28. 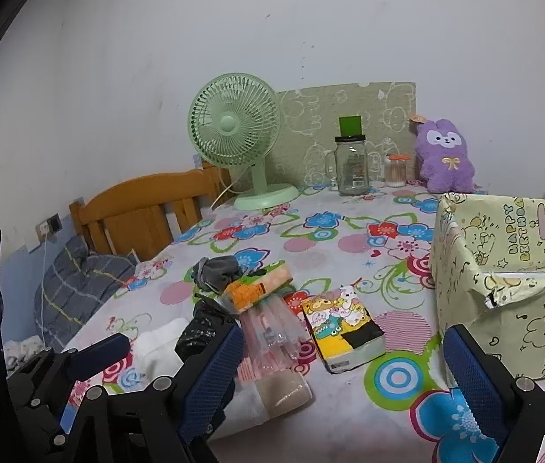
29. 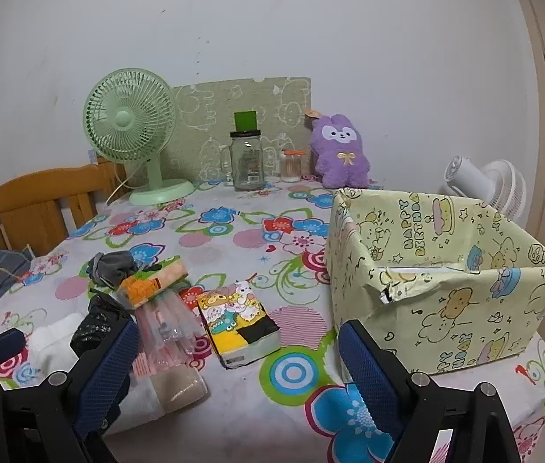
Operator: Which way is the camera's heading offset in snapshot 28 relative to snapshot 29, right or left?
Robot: left
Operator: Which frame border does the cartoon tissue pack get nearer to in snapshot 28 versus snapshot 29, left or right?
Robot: right
